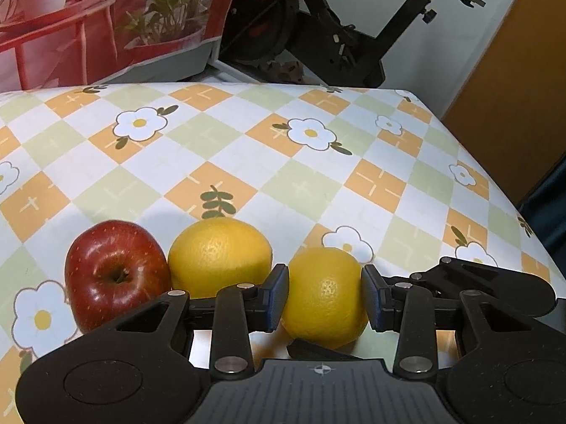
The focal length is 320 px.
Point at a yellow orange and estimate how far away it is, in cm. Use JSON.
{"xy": [325, 298], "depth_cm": 14.5}
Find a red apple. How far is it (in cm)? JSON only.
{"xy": [114, 278], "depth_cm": 12.0}
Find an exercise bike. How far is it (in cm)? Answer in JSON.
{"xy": [329, 19], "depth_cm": 87.5}
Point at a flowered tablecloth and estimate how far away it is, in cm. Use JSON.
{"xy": [253, 149], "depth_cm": 28.6}
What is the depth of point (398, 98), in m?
0.482
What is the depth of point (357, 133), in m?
0.357
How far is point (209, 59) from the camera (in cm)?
112.0
